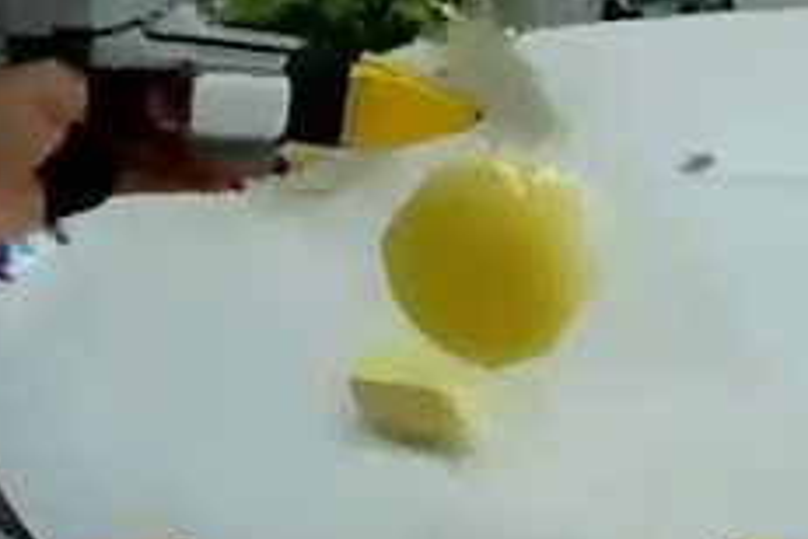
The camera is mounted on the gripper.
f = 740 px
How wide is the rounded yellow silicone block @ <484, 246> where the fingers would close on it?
Just about 75 mm.

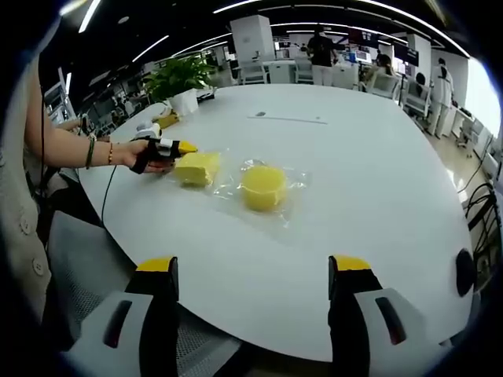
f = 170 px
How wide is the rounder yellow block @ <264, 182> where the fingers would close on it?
Just about 71 mm.

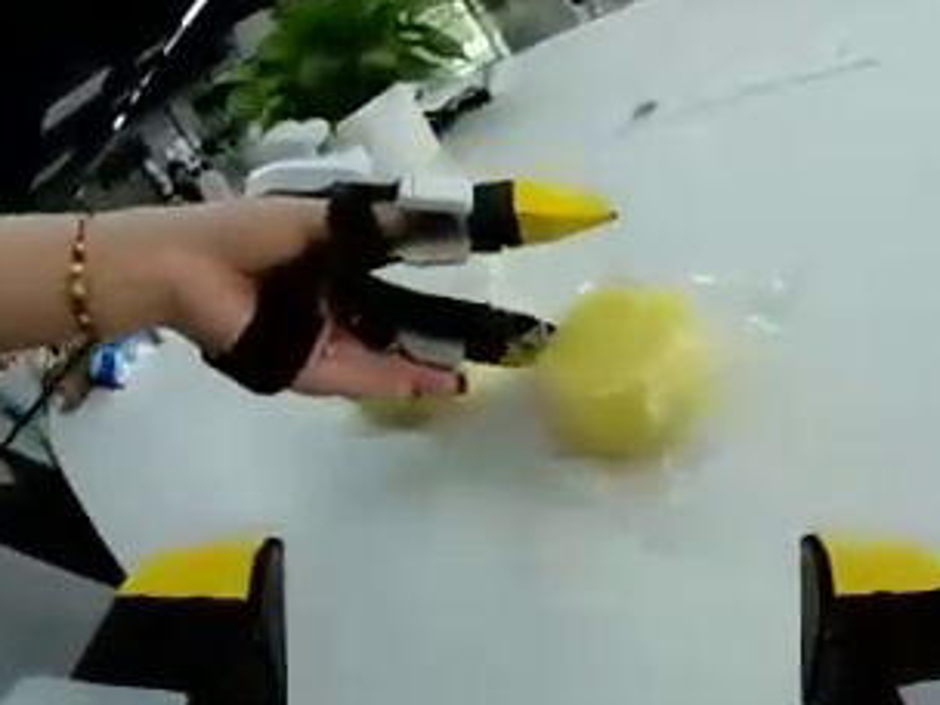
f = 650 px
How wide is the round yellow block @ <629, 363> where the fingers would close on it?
Just about 78 mm.

